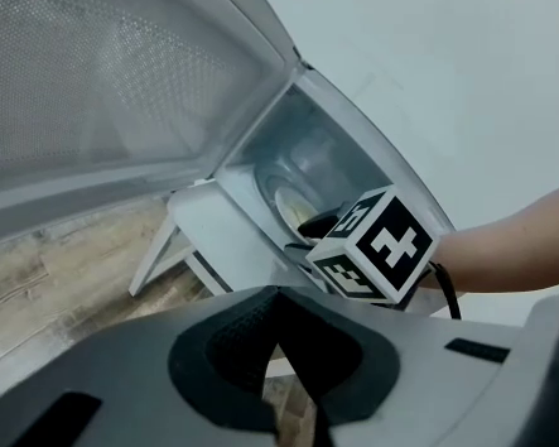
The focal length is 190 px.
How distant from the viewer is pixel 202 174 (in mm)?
275

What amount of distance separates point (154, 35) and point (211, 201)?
242 mm

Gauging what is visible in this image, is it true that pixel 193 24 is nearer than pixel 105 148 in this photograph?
Yes

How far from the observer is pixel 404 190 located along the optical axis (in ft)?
0.763

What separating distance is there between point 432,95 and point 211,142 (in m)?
0.619

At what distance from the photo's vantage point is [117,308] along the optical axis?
41.1 centimetres

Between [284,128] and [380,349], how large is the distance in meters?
0.450

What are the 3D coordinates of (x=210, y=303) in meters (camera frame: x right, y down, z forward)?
(-0.034, 0.040, 0.089)

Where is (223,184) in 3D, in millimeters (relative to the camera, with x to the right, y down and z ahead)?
(-94, -64, 307)

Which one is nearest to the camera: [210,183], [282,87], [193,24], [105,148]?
[193,24]

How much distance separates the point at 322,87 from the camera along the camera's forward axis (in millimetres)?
207

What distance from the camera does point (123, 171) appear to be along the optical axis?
5.77 inches

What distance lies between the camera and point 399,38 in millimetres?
347

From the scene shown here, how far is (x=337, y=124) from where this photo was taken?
0.737 ft

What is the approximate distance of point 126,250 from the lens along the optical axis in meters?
0.503

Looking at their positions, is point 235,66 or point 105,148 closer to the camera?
point 105,148

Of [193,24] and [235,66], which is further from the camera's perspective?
[235,66]

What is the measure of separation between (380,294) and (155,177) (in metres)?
0.249

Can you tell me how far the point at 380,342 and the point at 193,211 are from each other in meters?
0.266

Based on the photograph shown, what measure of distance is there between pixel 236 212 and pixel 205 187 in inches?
2.71

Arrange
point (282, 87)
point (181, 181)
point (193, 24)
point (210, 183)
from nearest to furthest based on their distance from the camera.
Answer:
point (193, 24), point (282, 87), point (181, 181), point (210, 183)

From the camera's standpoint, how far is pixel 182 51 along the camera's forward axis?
9.3 cm

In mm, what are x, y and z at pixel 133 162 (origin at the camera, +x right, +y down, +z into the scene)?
(-143, -56, 151)
